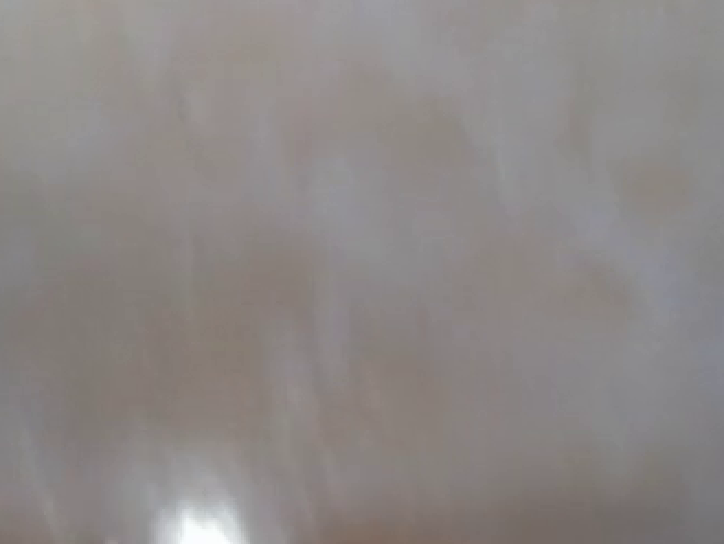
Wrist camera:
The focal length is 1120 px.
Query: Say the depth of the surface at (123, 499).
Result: 6.0 in.
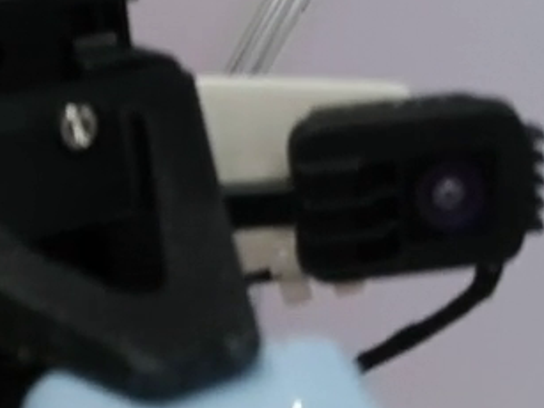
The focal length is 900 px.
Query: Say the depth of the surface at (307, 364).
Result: 3.8 in.
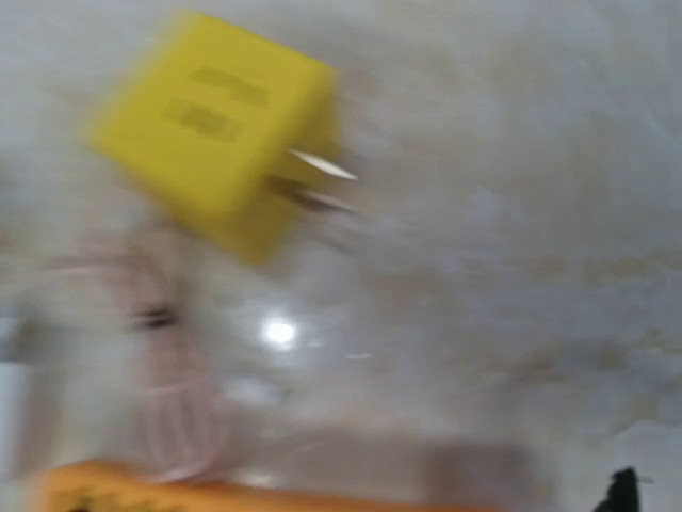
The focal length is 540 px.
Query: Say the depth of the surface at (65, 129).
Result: 9.0 in.
